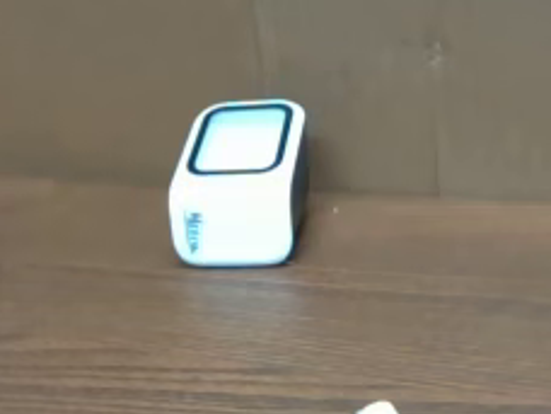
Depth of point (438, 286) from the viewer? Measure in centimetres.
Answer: 50.7 cm.
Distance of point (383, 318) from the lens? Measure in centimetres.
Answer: 48.1 cm.
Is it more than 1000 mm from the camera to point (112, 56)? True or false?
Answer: False.
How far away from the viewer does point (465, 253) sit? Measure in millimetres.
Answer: 545 mm.
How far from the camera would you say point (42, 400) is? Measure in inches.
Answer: 17.6 in.
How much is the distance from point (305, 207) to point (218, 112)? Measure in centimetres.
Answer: 10.6 cm.
